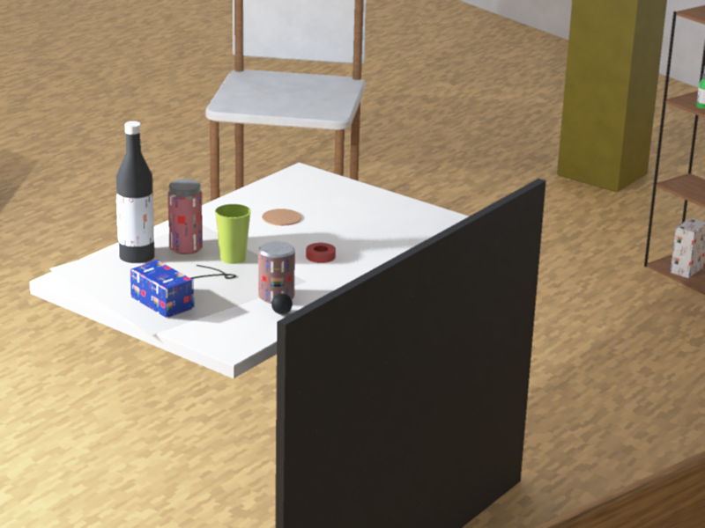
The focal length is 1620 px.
Question: Need depth of the point at 181,181 from the camera.
Answer: about 3.45 meters

Question: Which is nearest the camera out of the point at 112,219 and the ball at 281,304?
Answer: the ball at 281,304

Question: Now find how far the box at 161,289 is from the bottle at 135,201.
Answer: about 0.27 meters

